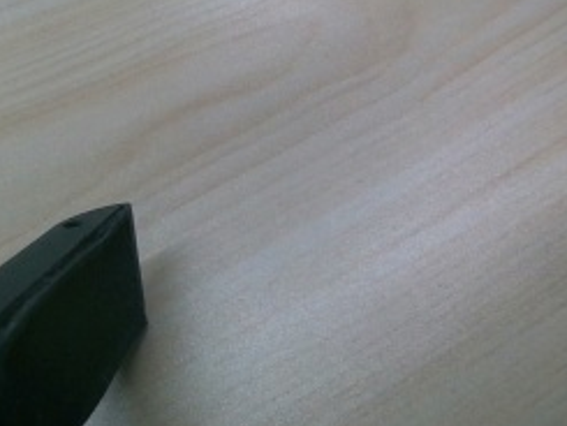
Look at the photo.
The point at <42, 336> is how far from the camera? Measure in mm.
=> 64 millimetres.
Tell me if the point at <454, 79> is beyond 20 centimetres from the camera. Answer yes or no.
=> No.
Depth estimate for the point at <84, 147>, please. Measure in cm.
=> 11.7 centimetres.
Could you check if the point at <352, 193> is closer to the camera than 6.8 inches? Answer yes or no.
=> Yes.
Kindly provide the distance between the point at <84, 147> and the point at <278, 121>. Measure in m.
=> 0.045 metres.
